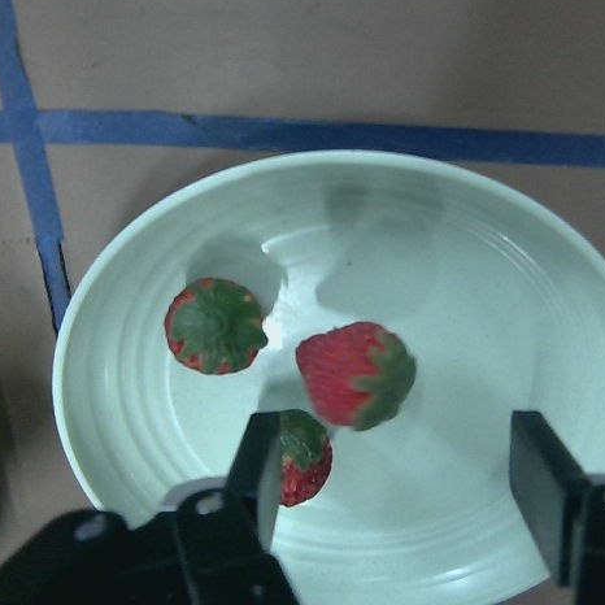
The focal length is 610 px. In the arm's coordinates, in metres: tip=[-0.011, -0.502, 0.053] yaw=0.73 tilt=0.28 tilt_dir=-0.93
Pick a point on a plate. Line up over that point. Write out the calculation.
Plate: pixel (512, 313)
Going straight down, the gripper lands at: (393, 351)
Offset right in the picture ≈ 0.039 m
Offset up in the picture ≈ 0.009 m
Picture right, in the arm's axes = (cos(yaw), sin(yaw)) = (cos(0.73), sin(0.73)) = (0.745, 0.667)
Picture up, in the arm's axes = (-sin(yaw), cos(yaw)) = (-0.667, 0.745)
Move = offset right × picture right + offset up × picture up = 0.039 × (0.745, 0.667) + 0.009 × (-0.667, 0.745) = (0.023, 0.033) m
Target = tip + move = (-0.011, -0.502) + (0.023, 0.033) = (0.012, -0.469) m
Length of the move = √(0.023² + 0.033²) = 0.040 m
Already lined up (within 0.02 m)? 0.040 ≥ 0.02, so no
